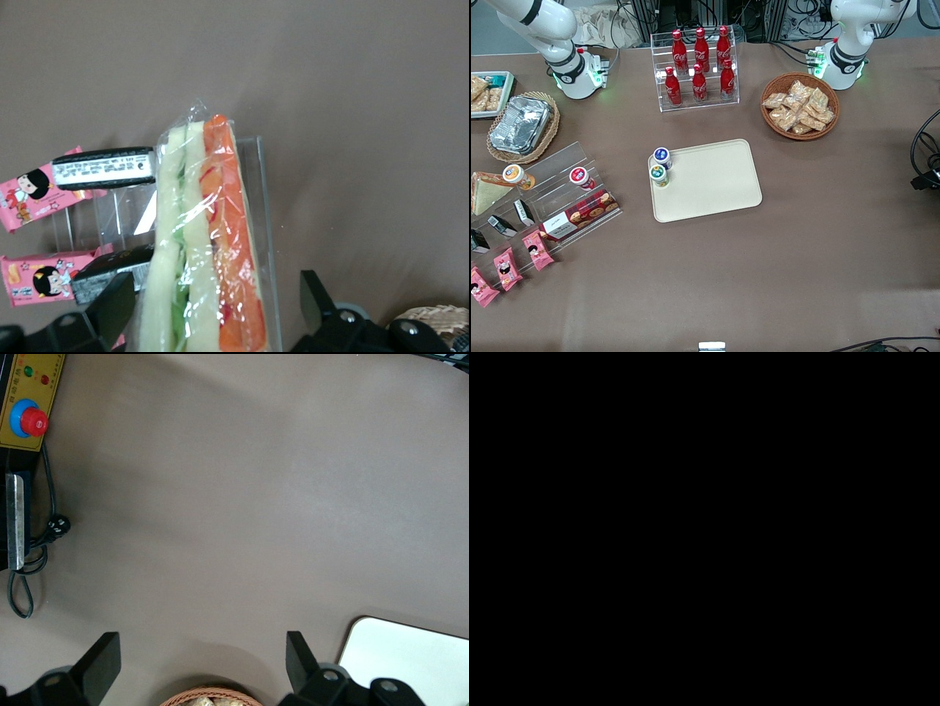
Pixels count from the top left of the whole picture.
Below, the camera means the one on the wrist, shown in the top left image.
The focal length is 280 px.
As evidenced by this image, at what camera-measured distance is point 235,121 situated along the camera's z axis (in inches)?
13.91

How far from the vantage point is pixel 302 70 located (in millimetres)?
349

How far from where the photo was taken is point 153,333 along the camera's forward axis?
116 millimetres

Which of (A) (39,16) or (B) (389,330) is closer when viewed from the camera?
(B) (389,330)

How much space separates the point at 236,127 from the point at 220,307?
26.1cm

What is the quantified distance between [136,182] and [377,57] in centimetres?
32.3

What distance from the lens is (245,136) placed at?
0.355 metres

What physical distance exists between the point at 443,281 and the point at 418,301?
4.2 centimetres

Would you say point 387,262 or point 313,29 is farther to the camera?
point 387,262

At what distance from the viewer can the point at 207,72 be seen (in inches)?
13.72

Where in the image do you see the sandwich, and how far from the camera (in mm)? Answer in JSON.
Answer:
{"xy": [212, 243], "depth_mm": 137}

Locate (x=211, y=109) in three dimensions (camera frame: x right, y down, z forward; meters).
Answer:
(-0.033, -0.083, 0.352)

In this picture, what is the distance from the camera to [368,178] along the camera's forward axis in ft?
1.183

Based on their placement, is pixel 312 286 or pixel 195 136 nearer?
pixel 312 286

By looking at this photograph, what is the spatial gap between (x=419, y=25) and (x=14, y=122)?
0.520 meters

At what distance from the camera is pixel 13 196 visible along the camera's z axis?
291 mm

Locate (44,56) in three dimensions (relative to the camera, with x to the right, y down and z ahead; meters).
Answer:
(-0.239, -0.149, 0.345)

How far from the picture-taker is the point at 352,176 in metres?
0.360
